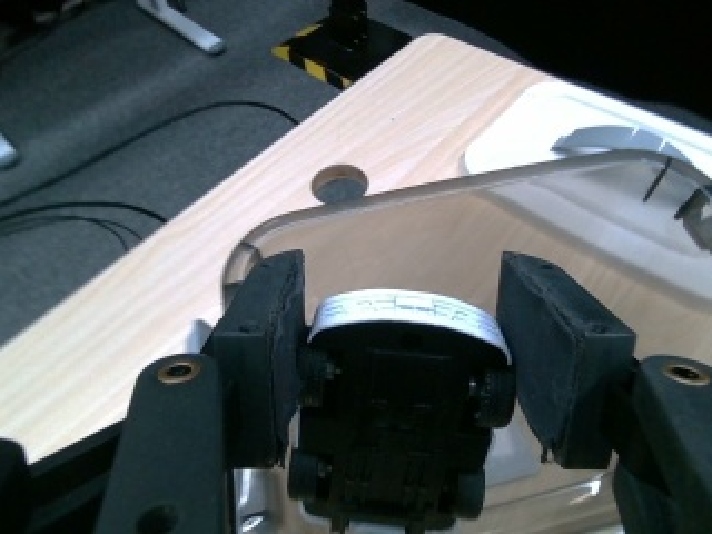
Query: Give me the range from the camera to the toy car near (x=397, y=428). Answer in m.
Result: 0.10 m
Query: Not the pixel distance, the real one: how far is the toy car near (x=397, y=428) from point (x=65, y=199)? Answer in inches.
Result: 58 in
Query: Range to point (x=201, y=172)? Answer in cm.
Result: 135 cm
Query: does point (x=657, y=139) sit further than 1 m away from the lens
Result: nope
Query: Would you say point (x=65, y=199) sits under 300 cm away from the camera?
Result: yep
